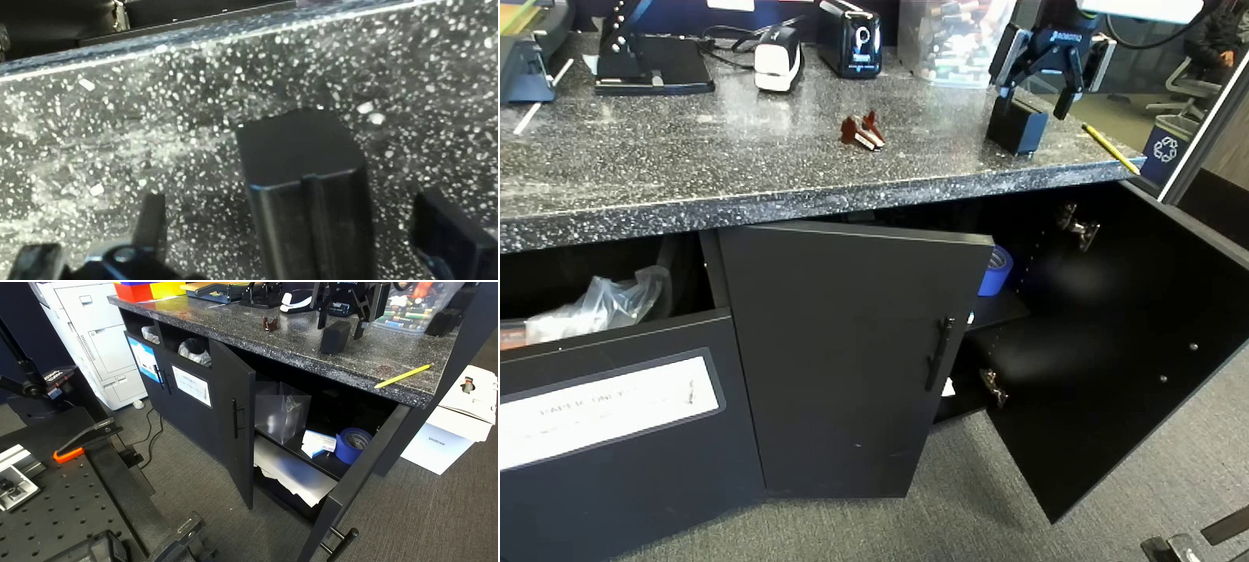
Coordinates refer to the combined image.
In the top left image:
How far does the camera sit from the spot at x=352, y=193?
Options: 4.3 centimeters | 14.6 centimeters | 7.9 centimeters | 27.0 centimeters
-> 14.6 centimeters
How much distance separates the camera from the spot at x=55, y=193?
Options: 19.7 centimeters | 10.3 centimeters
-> 19.7 centimeters
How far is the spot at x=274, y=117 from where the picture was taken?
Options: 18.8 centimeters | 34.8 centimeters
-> 18.8 centimeters
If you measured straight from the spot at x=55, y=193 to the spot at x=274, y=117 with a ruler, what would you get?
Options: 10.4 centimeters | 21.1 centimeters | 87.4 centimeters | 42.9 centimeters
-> 10.4 centimeters
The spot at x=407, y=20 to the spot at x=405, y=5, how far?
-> 0.6 centimeters.
